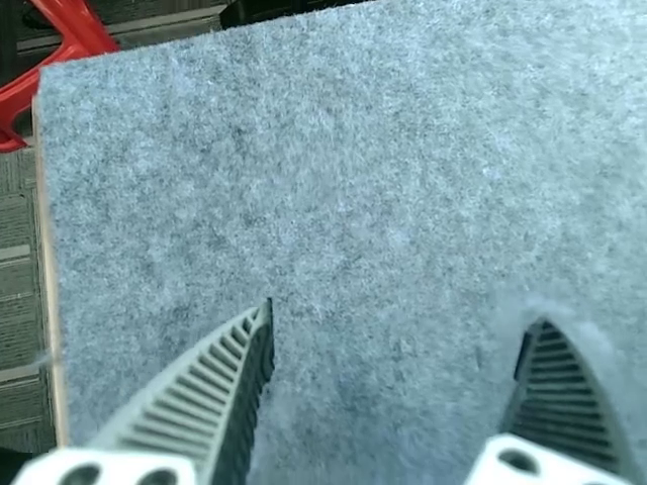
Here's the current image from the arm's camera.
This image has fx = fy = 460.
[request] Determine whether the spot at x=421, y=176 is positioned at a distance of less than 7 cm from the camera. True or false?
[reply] False
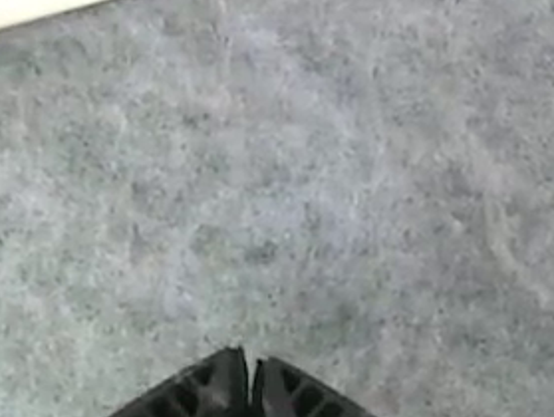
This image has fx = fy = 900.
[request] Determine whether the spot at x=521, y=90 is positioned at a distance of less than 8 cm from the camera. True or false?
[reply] False
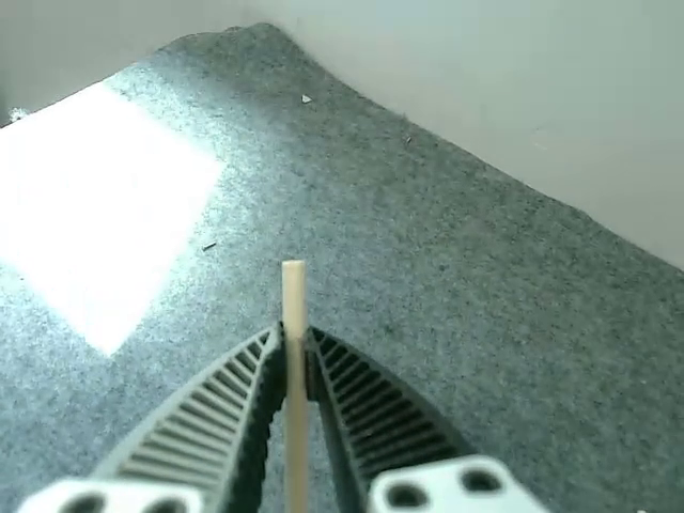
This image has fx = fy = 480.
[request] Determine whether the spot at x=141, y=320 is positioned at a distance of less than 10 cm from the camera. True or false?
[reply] False
